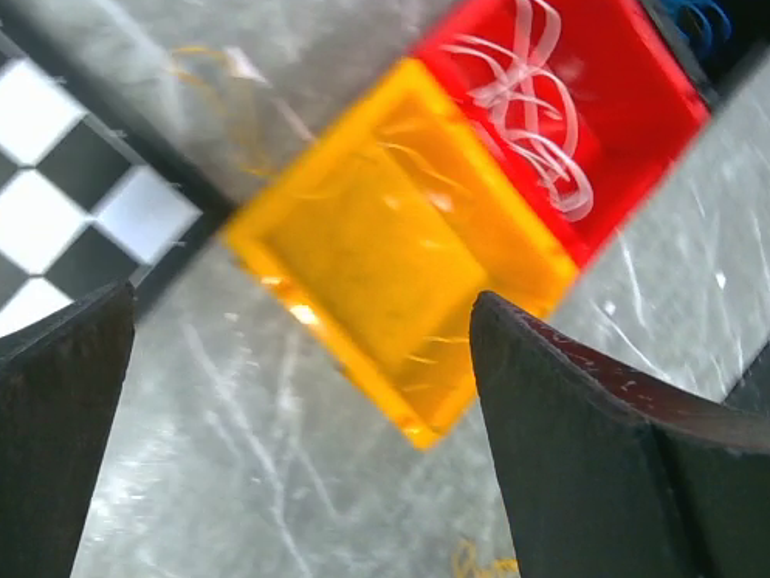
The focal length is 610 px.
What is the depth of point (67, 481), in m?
0.111
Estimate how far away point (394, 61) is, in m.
0.355
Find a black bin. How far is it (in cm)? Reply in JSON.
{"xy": [727, 6], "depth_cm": 40.7}
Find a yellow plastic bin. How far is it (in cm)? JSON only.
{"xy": [377, 239], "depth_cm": 35.7}
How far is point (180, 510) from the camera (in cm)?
33.0
